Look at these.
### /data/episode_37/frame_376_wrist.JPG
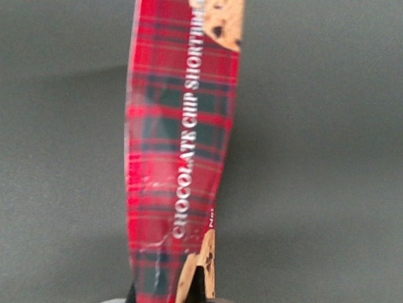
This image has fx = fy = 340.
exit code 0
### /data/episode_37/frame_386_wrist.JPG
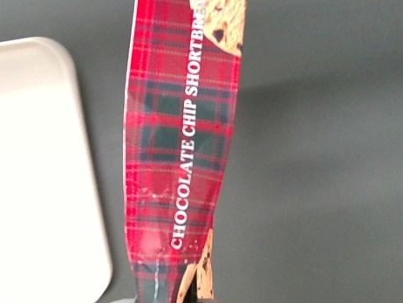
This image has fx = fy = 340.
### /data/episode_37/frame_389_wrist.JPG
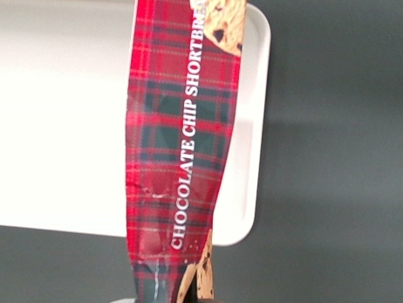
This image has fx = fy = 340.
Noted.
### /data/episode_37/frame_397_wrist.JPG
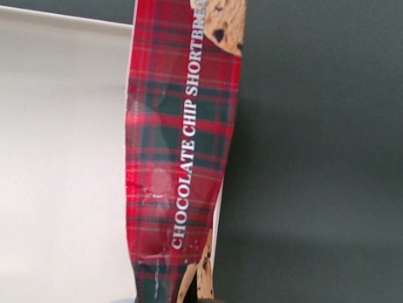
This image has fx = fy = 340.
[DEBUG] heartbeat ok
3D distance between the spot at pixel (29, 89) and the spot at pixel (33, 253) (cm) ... 12.2
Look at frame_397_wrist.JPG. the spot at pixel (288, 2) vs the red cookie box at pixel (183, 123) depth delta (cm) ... 18.3
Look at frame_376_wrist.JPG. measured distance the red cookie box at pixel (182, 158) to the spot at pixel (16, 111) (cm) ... 12.6
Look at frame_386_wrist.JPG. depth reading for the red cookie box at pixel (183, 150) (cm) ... 11.0
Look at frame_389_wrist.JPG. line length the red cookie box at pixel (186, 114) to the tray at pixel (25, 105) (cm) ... 34.2
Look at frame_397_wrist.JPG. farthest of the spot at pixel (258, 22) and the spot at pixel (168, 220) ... spot at pixel (258, 22)
